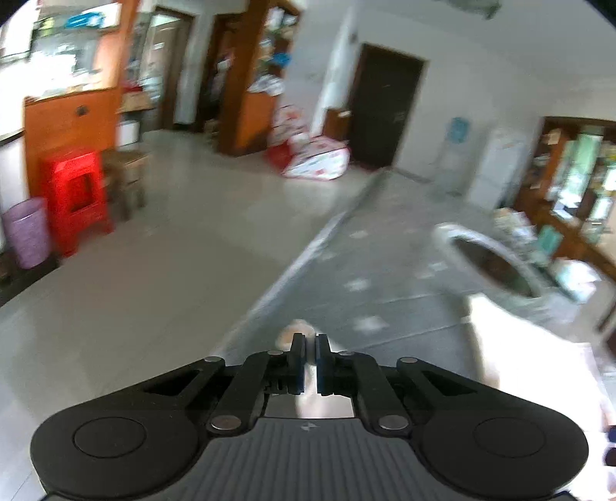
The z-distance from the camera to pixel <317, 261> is 13.8 inches.
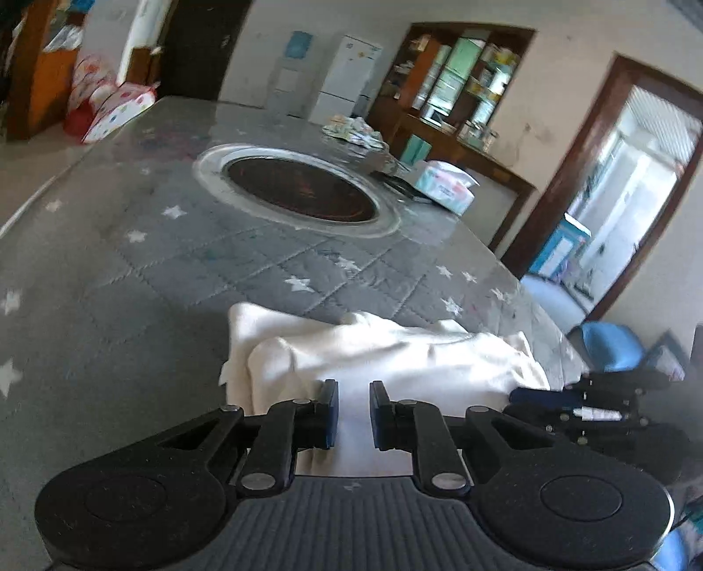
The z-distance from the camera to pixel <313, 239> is 13.1 inches.
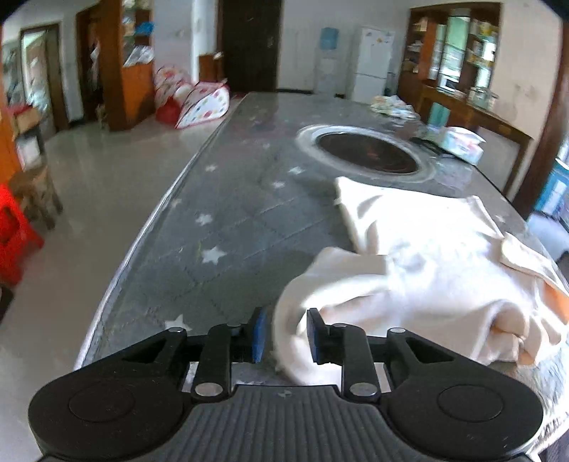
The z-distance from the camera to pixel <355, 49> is 120.9 inches.
